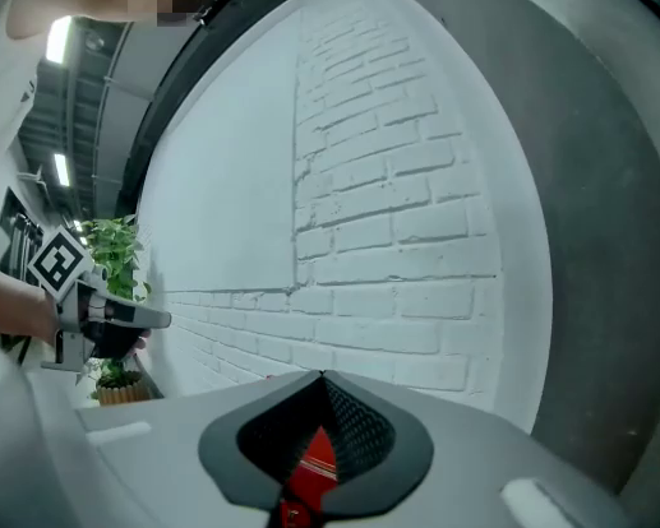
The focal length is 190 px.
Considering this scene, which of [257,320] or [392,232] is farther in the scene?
[257,320]

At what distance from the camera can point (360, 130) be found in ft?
1.222

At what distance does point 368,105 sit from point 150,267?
185.2 cm

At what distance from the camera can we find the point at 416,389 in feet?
0.907

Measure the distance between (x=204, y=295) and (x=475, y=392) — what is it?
837mm

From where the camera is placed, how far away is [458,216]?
10.74 inches

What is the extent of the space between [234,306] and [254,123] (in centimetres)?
63.7

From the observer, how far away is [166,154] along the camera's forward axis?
4.520 ft

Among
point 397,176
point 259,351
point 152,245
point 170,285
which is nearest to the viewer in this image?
point 397,176

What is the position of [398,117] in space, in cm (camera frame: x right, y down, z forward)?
(13.9, -29.4, 33.1)

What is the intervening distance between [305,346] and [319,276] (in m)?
0.159

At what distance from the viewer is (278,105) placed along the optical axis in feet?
1.715

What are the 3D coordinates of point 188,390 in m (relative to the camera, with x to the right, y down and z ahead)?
(-0.764, 0.676, 0.765)

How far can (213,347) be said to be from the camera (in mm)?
606

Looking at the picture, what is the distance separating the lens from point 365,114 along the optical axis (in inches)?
14.50

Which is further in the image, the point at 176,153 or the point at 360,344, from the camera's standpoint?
the point at 176,153

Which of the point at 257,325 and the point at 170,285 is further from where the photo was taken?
the point at 170,285

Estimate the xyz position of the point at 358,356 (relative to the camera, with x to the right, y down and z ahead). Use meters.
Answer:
(0.054, 0.173, 0.338)

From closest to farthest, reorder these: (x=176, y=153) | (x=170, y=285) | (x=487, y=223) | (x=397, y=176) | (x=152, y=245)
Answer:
(x=487, y=223) < (x=397, y=176) < (x=170, y=285) < (x=176, y=153) < (x=152, y=245)

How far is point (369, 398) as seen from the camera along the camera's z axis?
72 millimetres

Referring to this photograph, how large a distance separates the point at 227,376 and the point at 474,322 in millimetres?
718

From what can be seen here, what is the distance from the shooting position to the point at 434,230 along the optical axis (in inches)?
11.46

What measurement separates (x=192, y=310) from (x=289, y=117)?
2.714 feet
